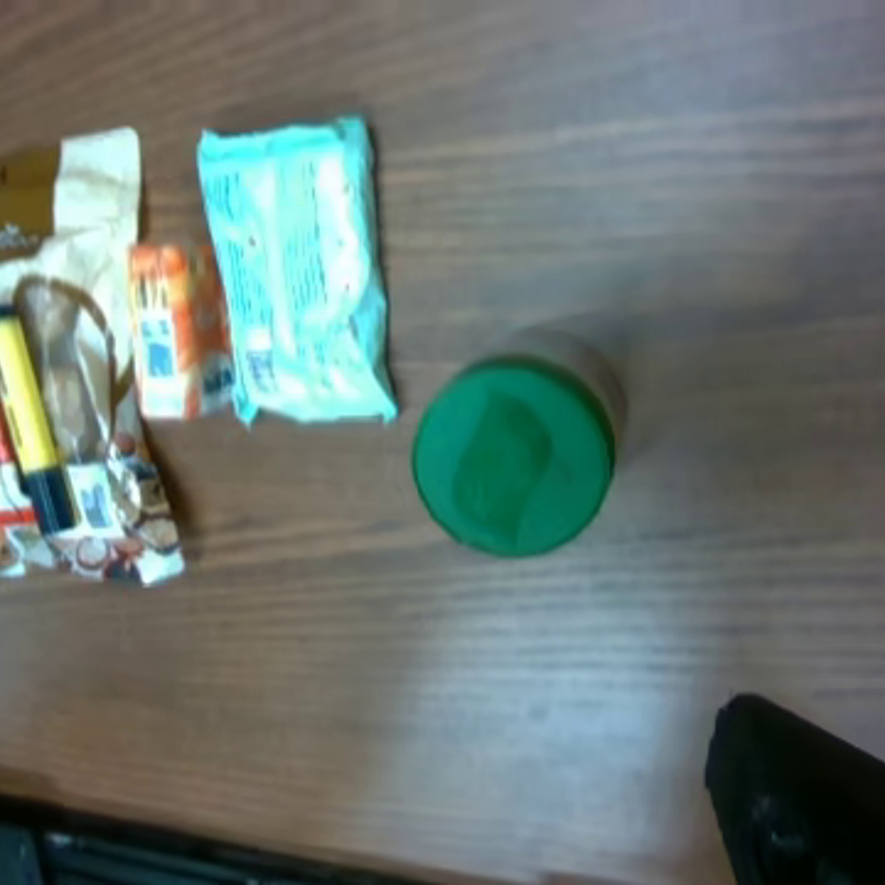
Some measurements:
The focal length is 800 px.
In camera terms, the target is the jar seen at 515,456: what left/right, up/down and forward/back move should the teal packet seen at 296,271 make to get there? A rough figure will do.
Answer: right by 74 millimetres, then down by 76 millimetres, then back by 76 millimetres
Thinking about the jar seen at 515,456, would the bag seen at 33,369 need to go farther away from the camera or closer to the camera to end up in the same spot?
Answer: closer
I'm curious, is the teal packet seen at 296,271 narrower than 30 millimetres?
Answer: no
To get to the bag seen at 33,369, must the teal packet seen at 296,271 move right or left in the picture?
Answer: left
